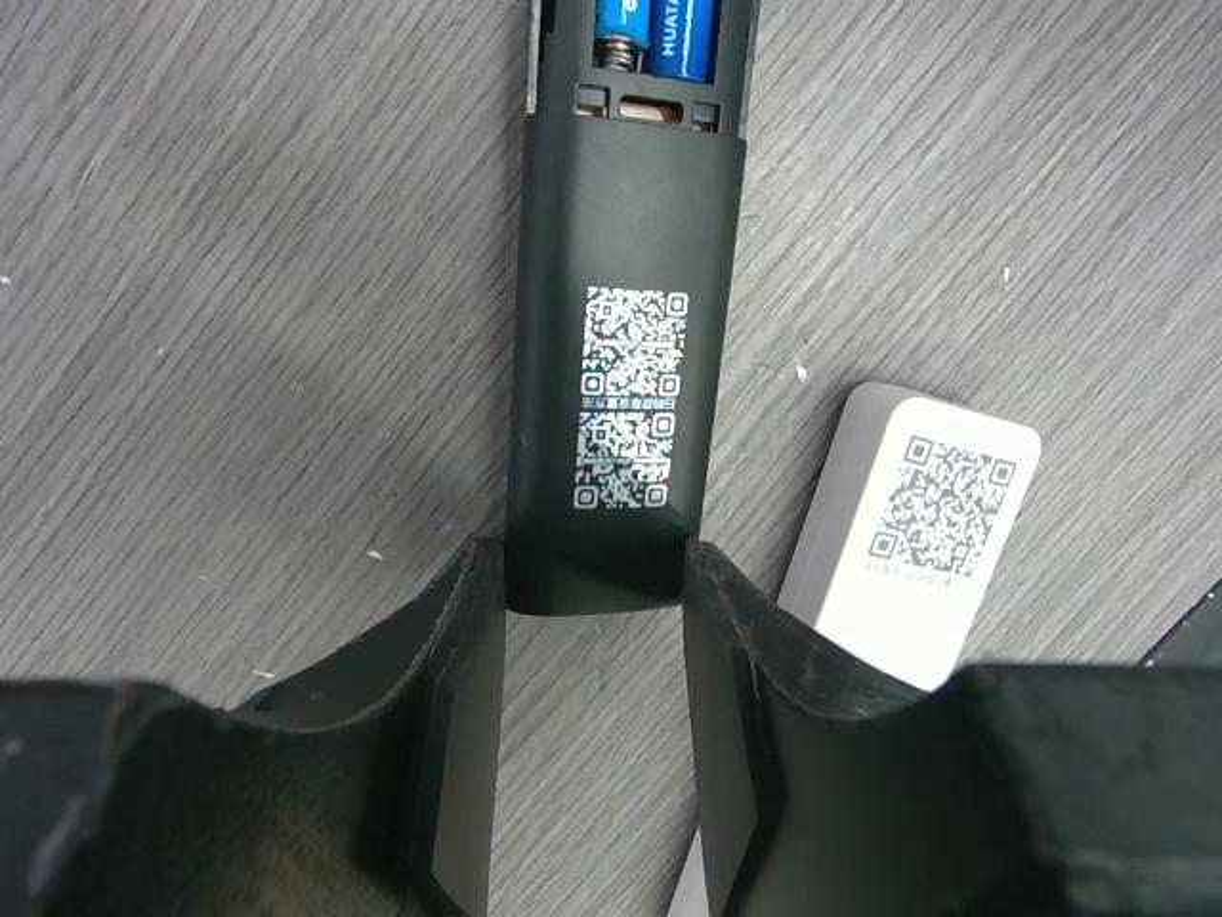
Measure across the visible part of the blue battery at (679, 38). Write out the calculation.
Physical size: about 1.0 cm
Endpoints: (651, 37), (710, 41)
Size in pixels = sqrt((710 - 651)^2 + (41 - 37)^2) = 59 px
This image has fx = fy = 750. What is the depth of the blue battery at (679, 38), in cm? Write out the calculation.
Distance from the camera = focal length * physical size / size in pixels = 750 * 1.0 / 59 = 12.7 cm
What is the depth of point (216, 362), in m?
0.135
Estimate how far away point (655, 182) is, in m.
0.125
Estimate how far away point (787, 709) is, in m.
0.064
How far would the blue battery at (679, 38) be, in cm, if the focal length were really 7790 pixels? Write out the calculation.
Distance from the camera = focal length * physical size / size in pixels = 7790 * 1.0 / 59 = 132.0 cm
